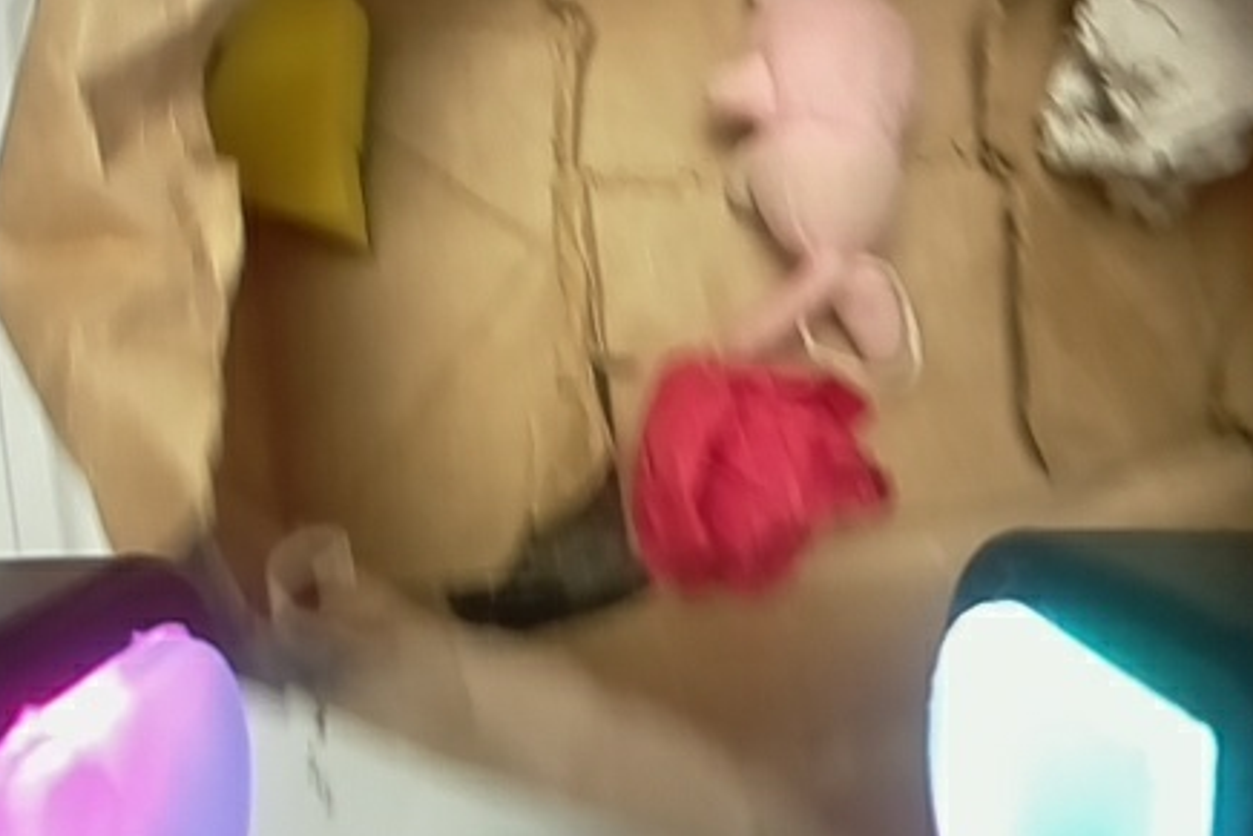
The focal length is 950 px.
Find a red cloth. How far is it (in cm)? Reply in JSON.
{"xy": [754, 472], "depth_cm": 18.7}
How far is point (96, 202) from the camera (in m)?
0.140
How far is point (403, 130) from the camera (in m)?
0.240
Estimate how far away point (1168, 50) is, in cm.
19.8
